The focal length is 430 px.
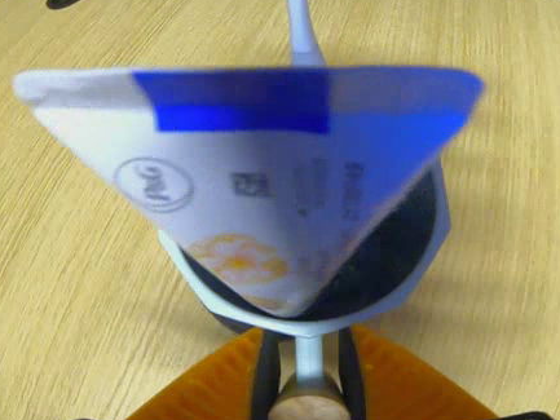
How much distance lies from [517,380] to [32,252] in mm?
268

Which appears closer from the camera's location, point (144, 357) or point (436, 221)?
point (436, 221)

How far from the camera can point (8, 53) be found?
290mm

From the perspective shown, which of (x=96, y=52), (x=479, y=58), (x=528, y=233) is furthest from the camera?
(x=96, y=52)

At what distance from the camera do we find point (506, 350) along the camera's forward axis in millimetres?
169

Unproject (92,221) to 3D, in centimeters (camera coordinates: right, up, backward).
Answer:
(-10.5, -1.0, -21.6)

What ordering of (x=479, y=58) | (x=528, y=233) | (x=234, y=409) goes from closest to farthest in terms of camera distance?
(x=234, y=409) → (x=528, y=233) → (x=479, y=58)

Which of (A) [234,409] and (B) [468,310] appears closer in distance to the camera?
(A) [234,409]

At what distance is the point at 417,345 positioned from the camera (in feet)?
0.58

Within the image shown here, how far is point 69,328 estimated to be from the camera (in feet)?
0.63

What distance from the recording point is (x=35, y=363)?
18.3cm

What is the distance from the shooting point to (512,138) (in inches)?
8.43

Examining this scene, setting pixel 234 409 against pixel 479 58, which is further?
pixel 479 58

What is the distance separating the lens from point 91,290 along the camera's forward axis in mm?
200

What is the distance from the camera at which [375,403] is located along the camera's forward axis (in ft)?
0.31

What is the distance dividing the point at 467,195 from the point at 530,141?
6.3 cm

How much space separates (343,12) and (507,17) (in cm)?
13.5

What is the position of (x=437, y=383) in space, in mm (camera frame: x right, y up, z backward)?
(41, -55, -99)

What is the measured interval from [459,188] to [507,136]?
0.05 m

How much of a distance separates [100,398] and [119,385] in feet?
0.05

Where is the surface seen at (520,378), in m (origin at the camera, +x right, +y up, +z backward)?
(0.113, -0.098, -0.161)

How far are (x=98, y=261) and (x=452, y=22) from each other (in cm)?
29.7

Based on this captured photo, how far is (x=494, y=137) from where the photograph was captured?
0.21 m
